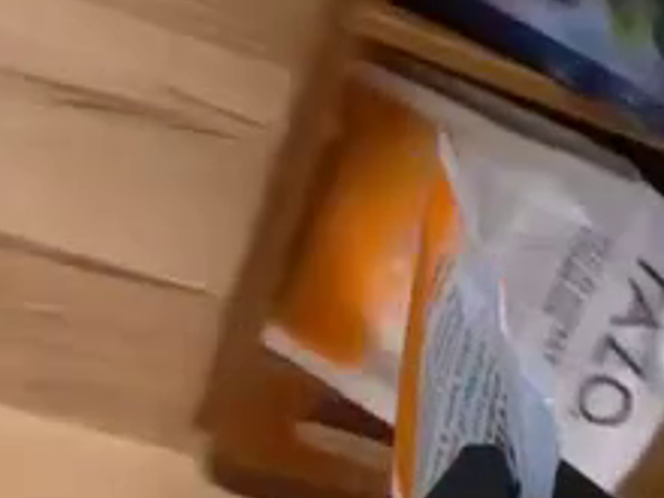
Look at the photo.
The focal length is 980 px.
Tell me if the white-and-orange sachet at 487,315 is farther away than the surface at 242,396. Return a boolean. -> False
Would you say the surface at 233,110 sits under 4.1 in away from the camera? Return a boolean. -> False
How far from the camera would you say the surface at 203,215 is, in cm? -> 22.5 cm.
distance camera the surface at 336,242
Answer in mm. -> 202 mm.
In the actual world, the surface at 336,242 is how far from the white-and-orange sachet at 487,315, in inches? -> 3.6 in.
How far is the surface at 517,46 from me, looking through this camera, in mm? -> 162 mm.
